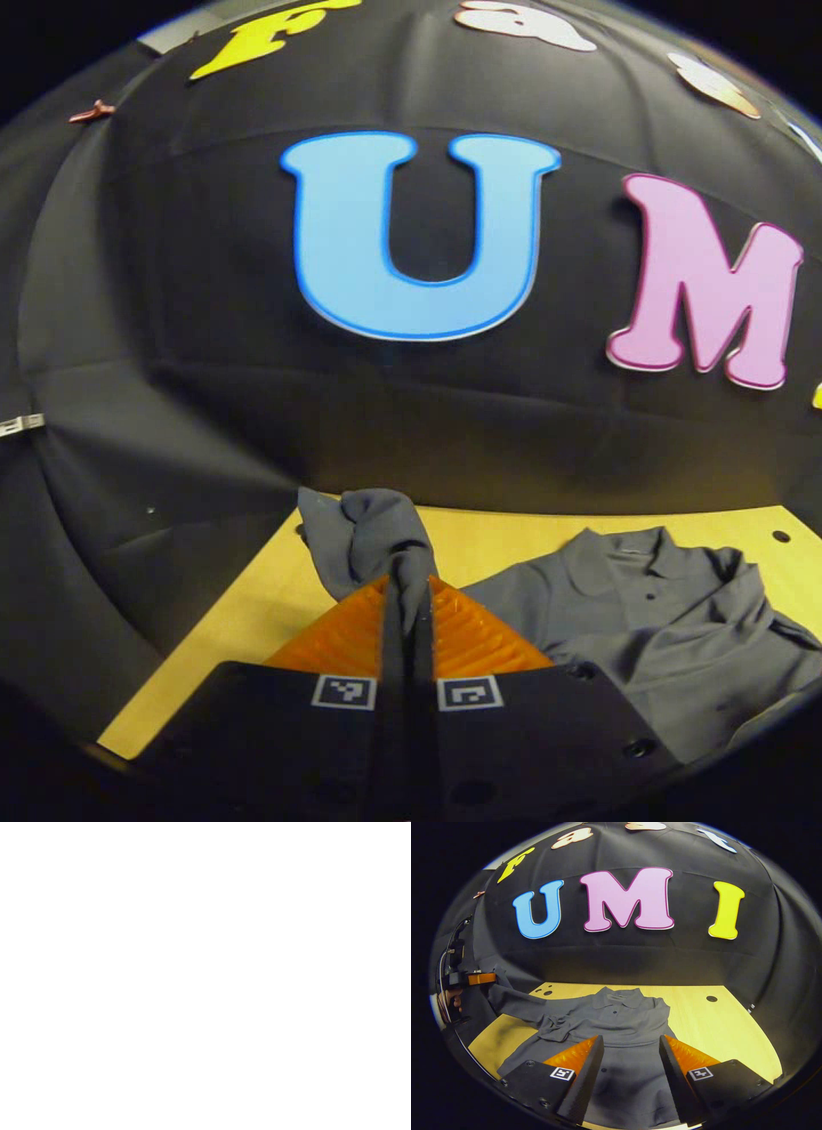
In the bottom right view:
the wooden table at [721, 1022] camera depth (mm): 361
the point at [609, 1011] range from camera (mm): 522
estimated depth of the point at [743, 1025] (mm): 308
distance camera to the point at [581, 1039] (mm): 363
camera depth of the grey polo-style garment at [618, 1022] (mm): 441
straight-line distance the wooden table at [721, 1022] to the grey polo-style garment at [618, 1022] (mm): 374
depth to the point at [580, 910] (mm): 502
the point at [743, 1025] distance from the point at [581, 1039] (mm): 572
